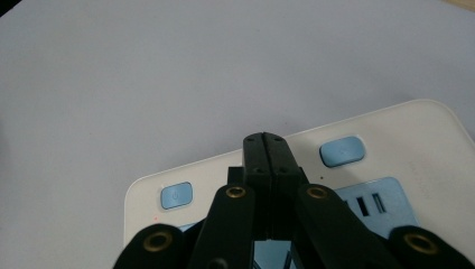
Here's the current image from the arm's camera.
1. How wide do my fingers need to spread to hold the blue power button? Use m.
0.012 m
